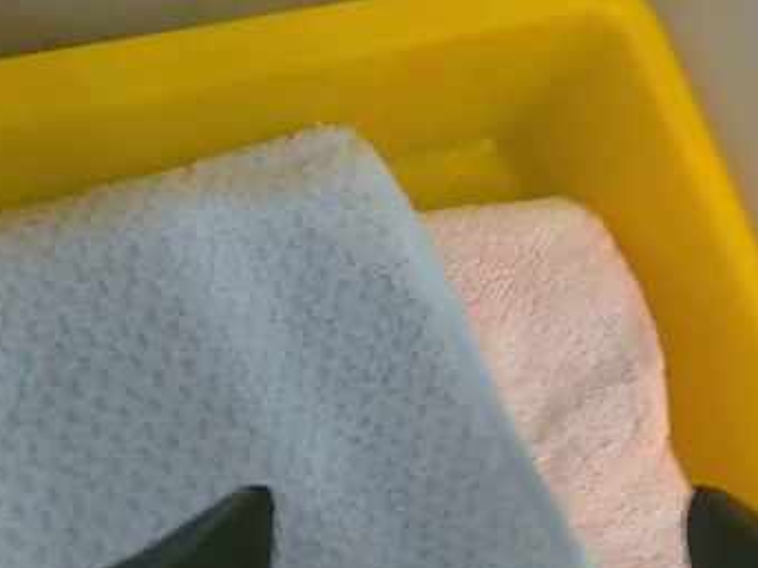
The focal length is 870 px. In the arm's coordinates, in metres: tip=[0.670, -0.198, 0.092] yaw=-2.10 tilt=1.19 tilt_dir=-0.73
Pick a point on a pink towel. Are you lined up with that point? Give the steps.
Pink towel: at (551, 297)
Where the gripper would land if lowered straight down: (434, 522)
Offset right in the image ~ 0.033 m
Offset up in the image ~ 0.055 m
Image right, in the arm's axes = (cos(yaw), sin(yaw)) = (cos(-2.10), sin(-2.10)) = (-0.505, -0.863)
Image up, in the arm's axes = (-sin(yaw), cos(yaw)) = (0.863, -0.505)
Move = offset right * image right + offset up * image up = 0.033 * (-0.505, -0.863) + 0.055 * (0.863, -0.505) = (0.031, -0.056) m
Goal = tip + move = (0.670, -0.198) + (0.031, -0.056) = (0.701, -0.254) m
Distance to move = sqrt(0.031**2 + (-0.056)**2) = 0.064 m
Lined up (within 0.02 m)? 0.064 >= 0.02, so no
